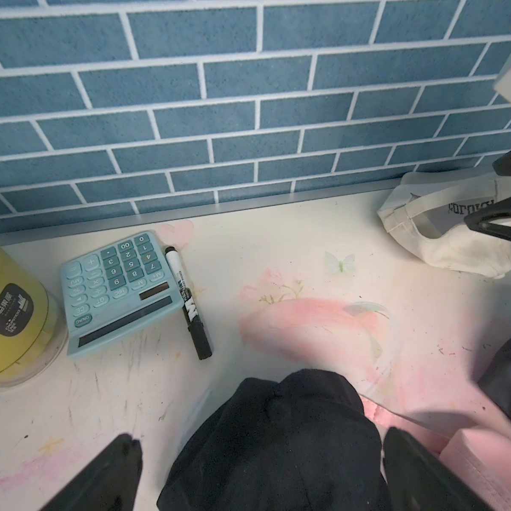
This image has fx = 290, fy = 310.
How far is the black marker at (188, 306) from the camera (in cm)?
35.6
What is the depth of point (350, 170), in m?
0.454
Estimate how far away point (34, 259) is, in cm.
36.5
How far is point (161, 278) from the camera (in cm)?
33.7
